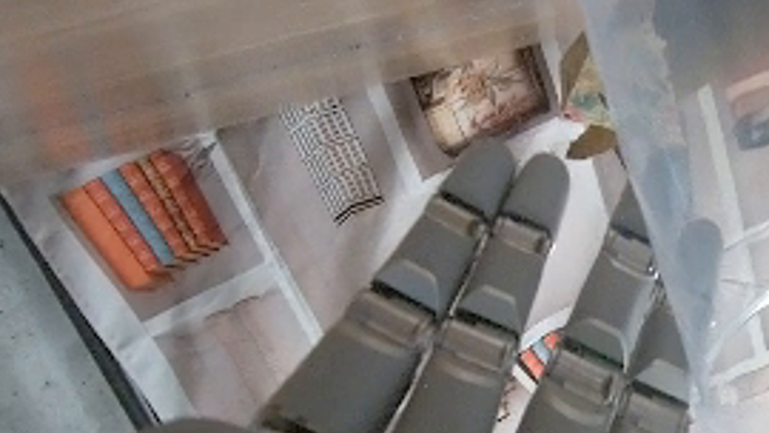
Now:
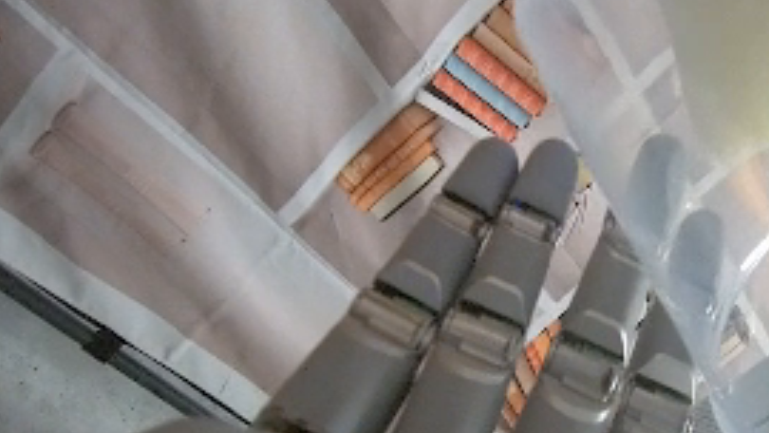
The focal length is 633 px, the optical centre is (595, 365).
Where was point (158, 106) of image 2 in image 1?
[313, 315]
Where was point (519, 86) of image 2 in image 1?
hidden
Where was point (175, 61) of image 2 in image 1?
[341, 290]
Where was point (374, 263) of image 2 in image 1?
out of view
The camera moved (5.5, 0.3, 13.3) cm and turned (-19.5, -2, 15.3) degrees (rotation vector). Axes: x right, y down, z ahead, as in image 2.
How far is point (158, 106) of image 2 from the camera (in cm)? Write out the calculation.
Match in image 1: (313, 315)
Lens distortion: small, but non-square pixels can throw off triangulation
Depth ≈ 57.4 cm
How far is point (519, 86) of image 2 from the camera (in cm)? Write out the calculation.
Match in image 1: hidden, so can't triangulate
Depth ≈ 64.9 cm
